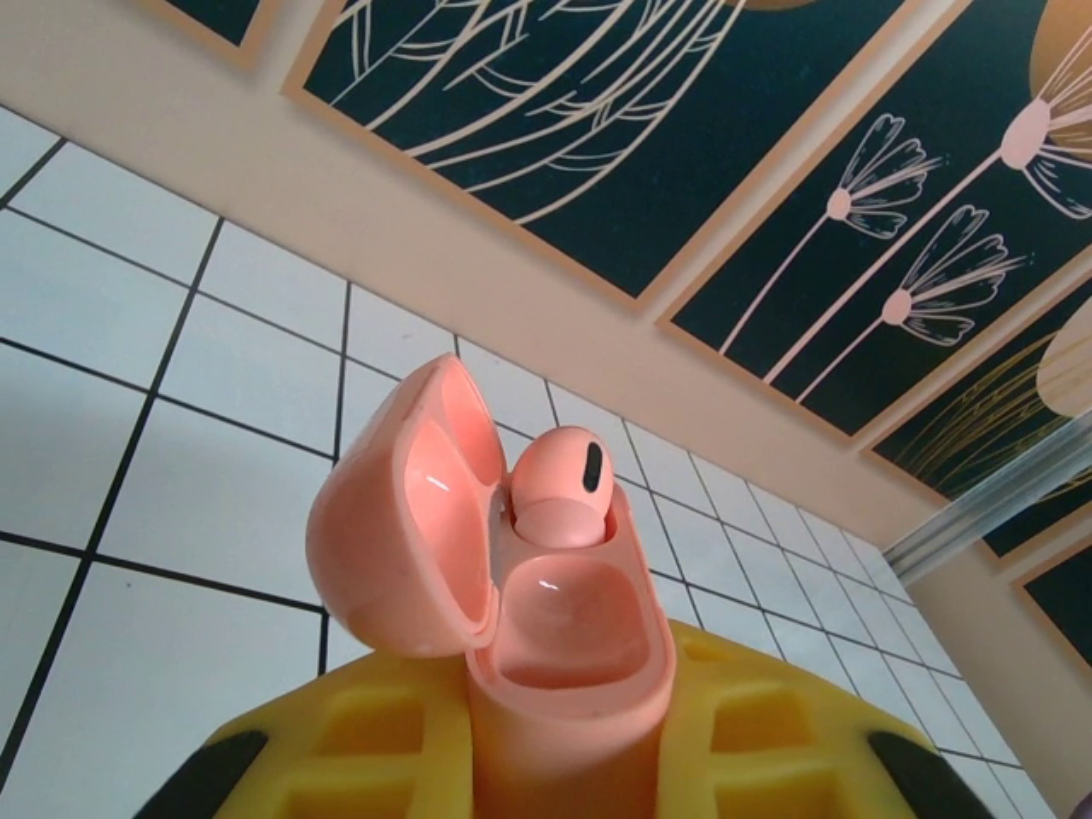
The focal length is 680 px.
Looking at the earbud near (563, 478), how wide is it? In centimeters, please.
1.5 cm
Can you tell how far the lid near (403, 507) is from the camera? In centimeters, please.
6.4 cm
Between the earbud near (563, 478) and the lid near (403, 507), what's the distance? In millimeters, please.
33 mm
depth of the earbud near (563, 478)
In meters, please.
0.093 m
